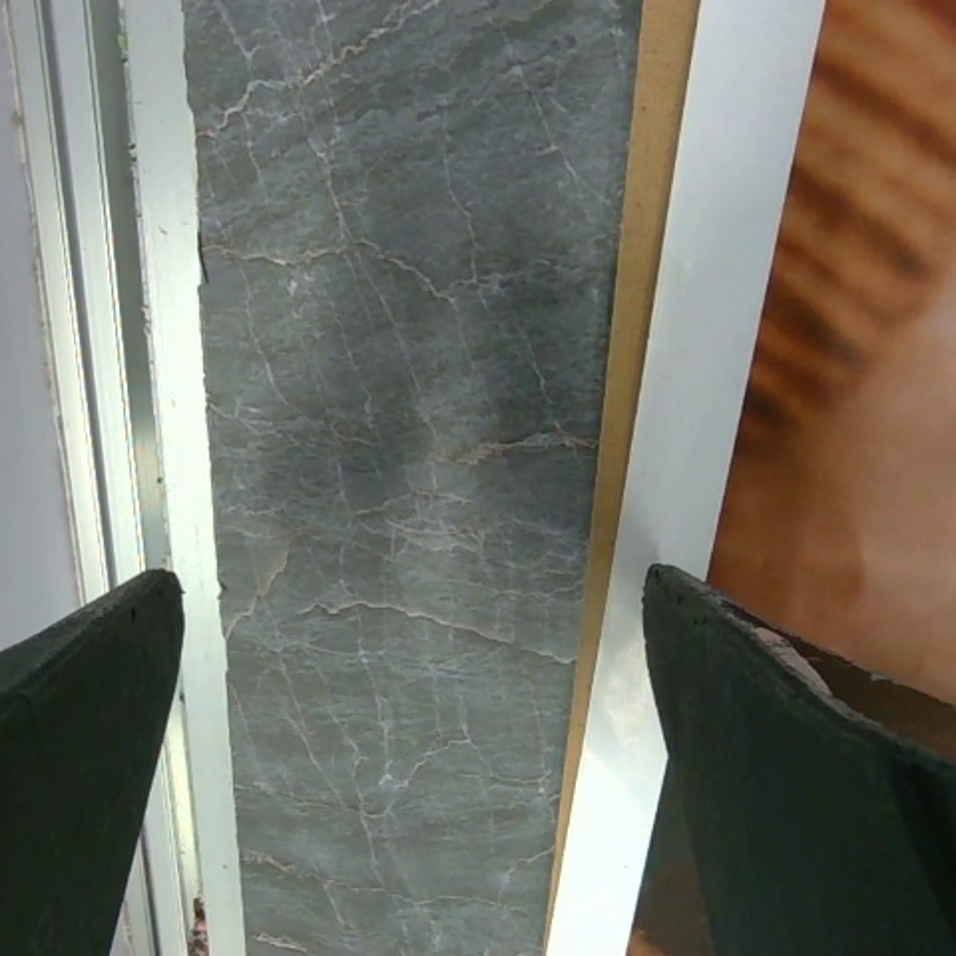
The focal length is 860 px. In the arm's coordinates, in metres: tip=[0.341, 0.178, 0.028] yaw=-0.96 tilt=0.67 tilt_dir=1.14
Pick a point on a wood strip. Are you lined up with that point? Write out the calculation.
Wood strip: at (658, 120)
Spot straight below the gripper: (447, 549)
Gap right in the image ≈ 0.034 m
Gap up in the image ≈ 0.075 m
Image right, in the arm's axes = (cos(yaw), sin(yaw)) = (cos(-0.96), sin(-0.96)) = (0.574, -0.819)
Image up, in the arm's axes = (-sin(yaw), cos(yaw)) = (0.819, 0.574)
Move = gap right × image right + gap up × image up = 0.034 × (0.574, -0.819) + 0.075 × (0.819, 0.574) = (0.081, 0.015) m
New position = tip + move = (0.341, 0.178) + (0.081, 0.015) = (0.422, 0.193) m
Distance to move = √(0.081² + 0.015²) = 0.082 m
Lined up (within 0.02 m)? 0.082 ≥ 0.02, so no
